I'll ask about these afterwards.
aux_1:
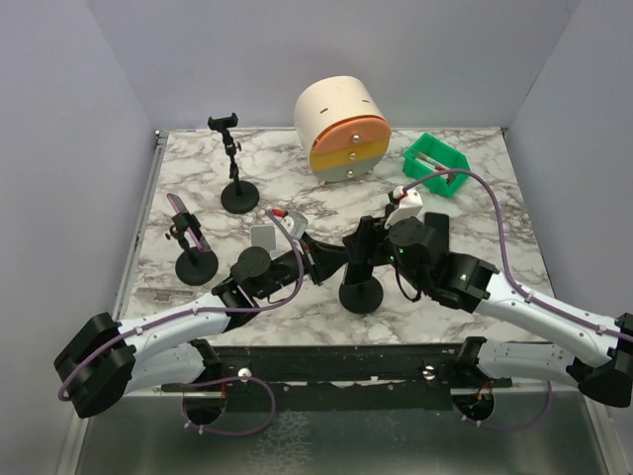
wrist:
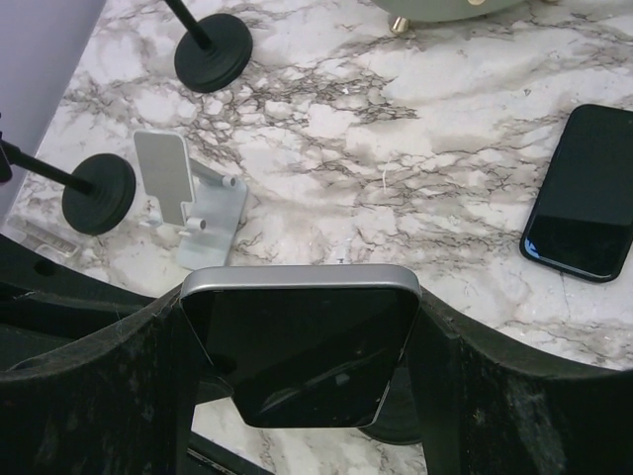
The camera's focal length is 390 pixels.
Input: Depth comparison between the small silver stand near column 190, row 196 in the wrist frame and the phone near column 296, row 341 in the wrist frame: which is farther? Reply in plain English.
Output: Ranking the small silver stand near column 190, row 196 in the wrist frame and the phone near column 296, row 341 in the wrist frame by depth, the farther comes out as the small silver stand.
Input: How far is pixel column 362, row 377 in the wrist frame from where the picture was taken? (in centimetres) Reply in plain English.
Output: Along the camera's viewing axis, pixel column 362, row 377 in the wrist frame is 14.4 centimeters out.
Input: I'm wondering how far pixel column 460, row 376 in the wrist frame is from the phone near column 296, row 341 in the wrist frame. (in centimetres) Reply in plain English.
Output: Straight-line distance, the phone near column 296, row 341 in the wrist frame to pixel column 460, row 376 in the wrist frame: 5.7 centimeters.
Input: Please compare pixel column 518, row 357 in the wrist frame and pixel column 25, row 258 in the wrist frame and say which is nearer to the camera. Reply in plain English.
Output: When pixel column 518, row 357 in the wrist frame and pixel column 25, row 258 in the wrist frame are compared by distance to the camera, the closer is pixel column 518, row 357 in the wrist frame.
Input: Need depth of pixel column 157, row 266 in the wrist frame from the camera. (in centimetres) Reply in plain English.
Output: The z-distance from the camera to pixel column 157, row 266 in the wrist frame is 45.9 centimeters.
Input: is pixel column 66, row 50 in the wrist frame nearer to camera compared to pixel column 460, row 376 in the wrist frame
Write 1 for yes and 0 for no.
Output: 0
